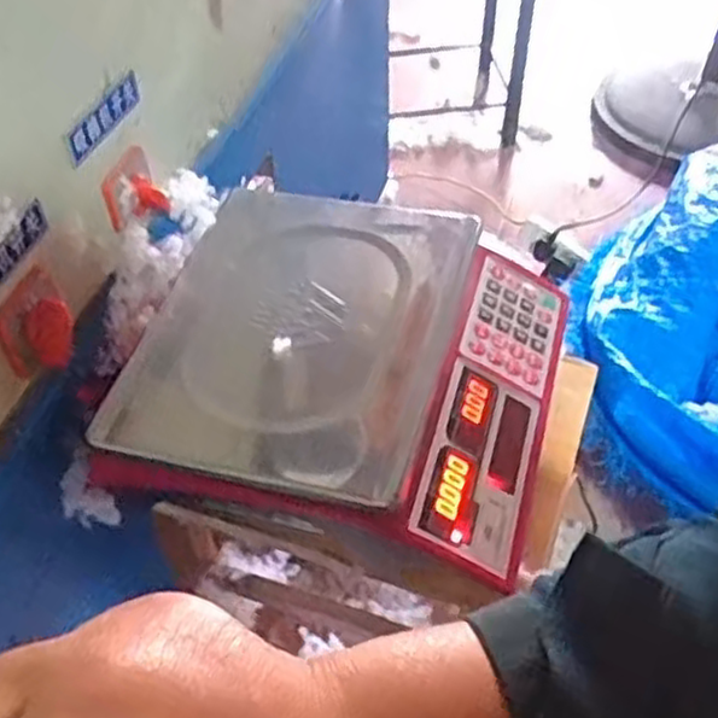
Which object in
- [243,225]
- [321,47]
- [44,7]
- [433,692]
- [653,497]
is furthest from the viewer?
[321,47]

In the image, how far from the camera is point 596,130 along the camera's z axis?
67.21 inches

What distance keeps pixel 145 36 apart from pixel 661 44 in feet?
4.13

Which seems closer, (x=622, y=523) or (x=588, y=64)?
(x=622, y=523)

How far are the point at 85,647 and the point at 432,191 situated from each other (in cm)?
137.8

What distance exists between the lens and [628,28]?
1.59 m

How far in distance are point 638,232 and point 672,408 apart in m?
0.43

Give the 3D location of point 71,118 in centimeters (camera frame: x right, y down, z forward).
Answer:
(-20.3, -17.0, 60.8)

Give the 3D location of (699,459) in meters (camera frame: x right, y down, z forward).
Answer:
(0.403, 0.119, 1.026)

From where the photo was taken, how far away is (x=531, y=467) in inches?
25.98

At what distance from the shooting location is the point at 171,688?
0.23 meters

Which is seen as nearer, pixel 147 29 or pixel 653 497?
pixel 147 29

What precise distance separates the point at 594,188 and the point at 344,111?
52.4 cm

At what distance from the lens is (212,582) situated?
31.28 inches

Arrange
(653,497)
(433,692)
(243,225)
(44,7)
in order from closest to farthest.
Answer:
(433,692) < (44,7) < (243,225) < (653,497)

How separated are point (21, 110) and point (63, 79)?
53 millimetres

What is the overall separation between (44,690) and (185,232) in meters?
0.54

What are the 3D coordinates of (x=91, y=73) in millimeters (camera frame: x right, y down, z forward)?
(-193, -206, 621)

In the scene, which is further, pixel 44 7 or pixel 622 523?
pixel 622 523

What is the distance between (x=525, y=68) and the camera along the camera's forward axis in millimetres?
1687

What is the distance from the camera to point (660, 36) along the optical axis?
1.63 meters

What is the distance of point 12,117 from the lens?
54.6 cm

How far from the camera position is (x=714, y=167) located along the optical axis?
133.2 centimetres
